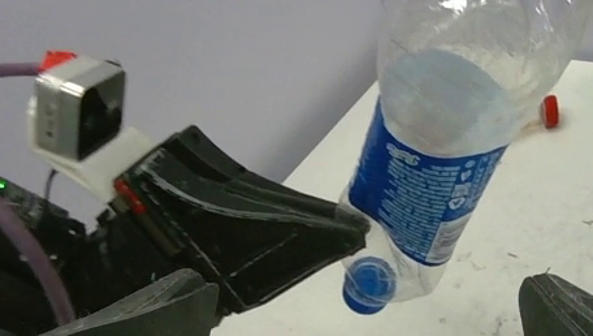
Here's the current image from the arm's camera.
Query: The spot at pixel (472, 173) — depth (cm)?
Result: 21.6 centimetres
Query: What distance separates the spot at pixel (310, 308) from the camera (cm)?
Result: 68.0 centimetres
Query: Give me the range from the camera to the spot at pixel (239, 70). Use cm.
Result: 84.3 centimetres
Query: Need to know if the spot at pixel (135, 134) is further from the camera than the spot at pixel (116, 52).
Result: nope
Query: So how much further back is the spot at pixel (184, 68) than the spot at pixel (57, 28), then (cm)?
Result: 10.8 centimetres
